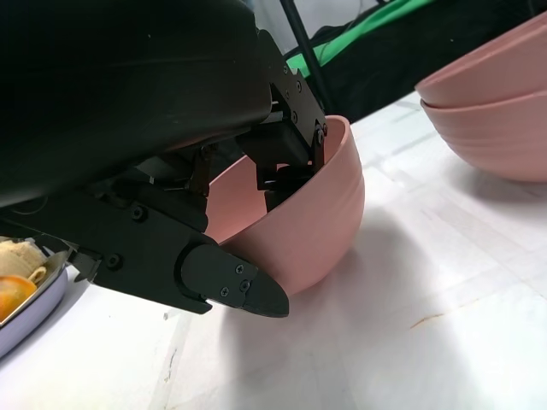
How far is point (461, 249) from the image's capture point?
0.522ft

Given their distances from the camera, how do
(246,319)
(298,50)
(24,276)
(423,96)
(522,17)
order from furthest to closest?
(298,50) > (522,17) > (24,276) > (246,319) > (423,96)

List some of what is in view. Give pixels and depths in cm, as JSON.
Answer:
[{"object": "bowl", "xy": [312, 224], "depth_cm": 13.2}]

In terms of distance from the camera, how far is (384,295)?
0.158 metres

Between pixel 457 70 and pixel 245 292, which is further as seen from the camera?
pixel 457 70

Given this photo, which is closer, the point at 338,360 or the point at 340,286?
the point at 338,360

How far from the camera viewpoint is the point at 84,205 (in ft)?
0.252

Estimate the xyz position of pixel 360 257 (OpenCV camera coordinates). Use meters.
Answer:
(0.047, 0.030, 0.192)

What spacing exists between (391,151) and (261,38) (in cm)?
23.8

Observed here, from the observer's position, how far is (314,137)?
0.435 ft

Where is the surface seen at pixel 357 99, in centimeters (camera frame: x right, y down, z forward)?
(17.5, -23.3, 74.3)

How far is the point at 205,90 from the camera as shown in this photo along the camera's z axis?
70mm

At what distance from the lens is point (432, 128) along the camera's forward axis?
0.310m

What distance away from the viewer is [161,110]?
6.3 centimetres

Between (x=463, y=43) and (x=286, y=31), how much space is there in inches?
40.18

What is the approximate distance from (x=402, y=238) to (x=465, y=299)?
58 millimetres

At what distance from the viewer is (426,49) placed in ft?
2.349

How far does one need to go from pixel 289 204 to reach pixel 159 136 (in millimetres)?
67
